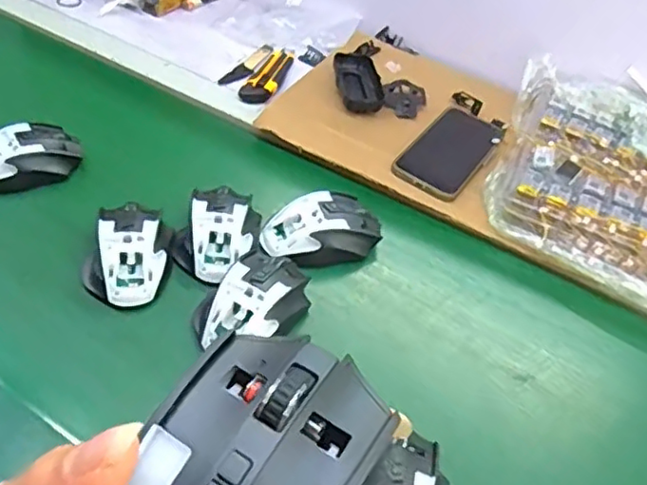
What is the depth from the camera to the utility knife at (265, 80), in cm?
83.6
